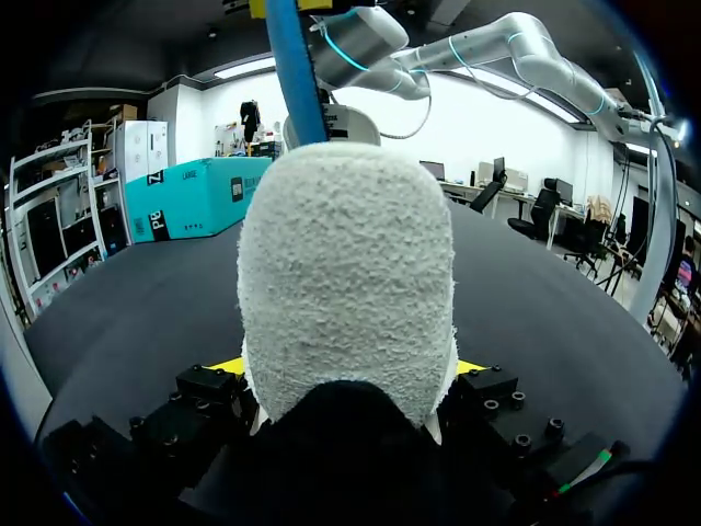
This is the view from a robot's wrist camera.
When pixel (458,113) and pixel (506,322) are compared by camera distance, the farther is pixel (458,113).
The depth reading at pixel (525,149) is 267 centimeters.
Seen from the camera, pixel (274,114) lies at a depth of 268 centimeters.
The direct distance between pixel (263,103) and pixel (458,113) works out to 288 centimeters.
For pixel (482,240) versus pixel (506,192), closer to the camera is pixel (482,240).
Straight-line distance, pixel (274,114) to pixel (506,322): 360 centimeters.
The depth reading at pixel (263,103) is 261 centimeters.
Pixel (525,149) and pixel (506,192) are 115 centimeters apart.
